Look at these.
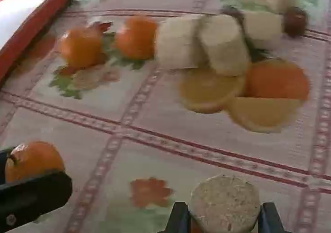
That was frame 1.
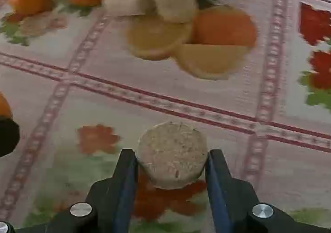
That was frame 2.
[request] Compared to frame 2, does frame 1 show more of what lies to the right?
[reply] no
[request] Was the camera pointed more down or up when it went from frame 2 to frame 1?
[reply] up
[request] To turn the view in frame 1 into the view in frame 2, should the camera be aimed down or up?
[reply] down
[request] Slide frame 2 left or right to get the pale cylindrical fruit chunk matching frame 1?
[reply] right
